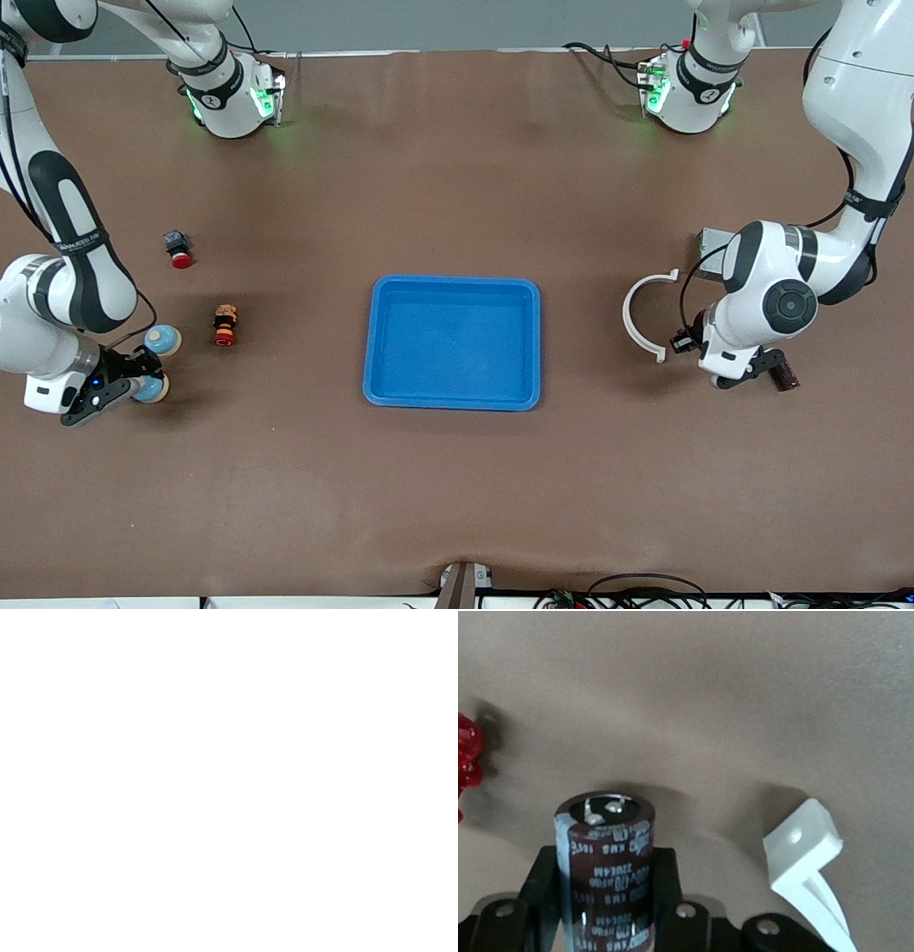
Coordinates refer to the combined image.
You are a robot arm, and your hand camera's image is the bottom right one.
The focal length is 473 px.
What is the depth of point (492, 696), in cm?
16.5
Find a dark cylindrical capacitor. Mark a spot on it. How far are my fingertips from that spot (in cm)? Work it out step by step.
Where the fingertips would meet: pixel (605, 890), depth ~ 16.4 cm
Dark cylindrical capacitor: pixel (604, 896), depth ~ 13.4 cm
Forward = object depth - fingertip depth = 13.4 - 16.4 = -3.0 cm
Right of the fingertips ~ 0.1 cm
Down from the fingertips ~ -1.0 cm
Total distance = sqrt(forward**2 + right**2 + down**2) = sqrt((-3.0)**2 + 0.1**2 + (-1.0)**2) = 3.2 cm
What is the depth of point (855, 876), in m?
0.171
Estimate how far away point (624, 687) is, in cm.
15.9
